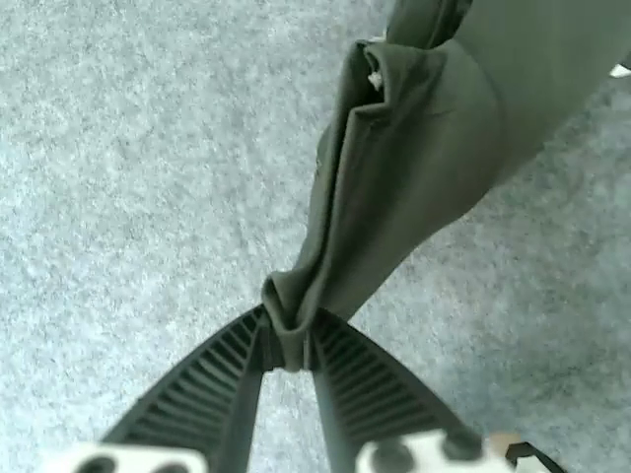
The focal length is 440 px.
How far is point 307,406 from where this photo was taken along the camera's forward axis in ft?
0.872

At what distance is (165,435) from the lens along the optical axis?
0.268ft

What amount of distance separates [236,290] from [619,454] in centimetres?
23.3

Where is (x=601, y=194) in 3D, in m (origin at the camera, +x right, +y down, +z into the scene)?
(0.147, -0.022, 0.227)

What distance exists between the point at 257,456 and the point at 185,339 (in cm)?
8.5

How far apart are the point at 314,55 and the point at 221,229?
0.359 ft

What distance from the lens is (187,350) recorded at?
10.77 inches

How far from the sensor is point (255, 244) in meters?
0.258

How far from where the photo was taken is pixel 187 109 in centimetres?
25.3

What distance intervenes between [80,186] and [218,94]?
103 millimetres

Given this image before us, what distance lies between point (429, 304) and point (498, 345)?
4.3 cm

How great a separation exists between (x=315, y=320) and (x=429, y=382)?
0.156 metres

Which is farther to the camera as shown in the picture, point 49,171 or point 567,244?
point 49,171

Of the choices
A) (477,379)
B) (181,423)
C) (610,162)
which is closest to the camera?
(181,423)

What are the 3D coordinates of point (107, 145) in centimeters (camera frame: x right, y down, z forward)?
(-12.1, -5.4, 26.3)

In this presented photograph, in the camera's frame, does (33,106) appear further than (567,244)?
Yes

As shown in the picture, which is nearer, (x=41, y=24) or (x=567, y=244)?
(x=567, y=244)

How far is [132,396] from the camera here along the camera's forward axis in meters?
0.284

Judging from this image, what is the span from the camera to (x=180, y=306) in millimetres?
270

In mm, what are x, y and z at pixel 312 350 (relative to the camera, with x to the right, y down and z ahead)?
(0, 30, 118)

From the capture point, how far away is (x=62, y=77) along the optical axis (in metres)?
0.263

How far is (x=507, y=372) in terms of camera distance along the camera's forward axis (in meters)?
0.247

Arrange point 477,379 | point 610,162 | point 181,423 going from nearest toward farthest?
point 181,423, point 610,162, point 477,379
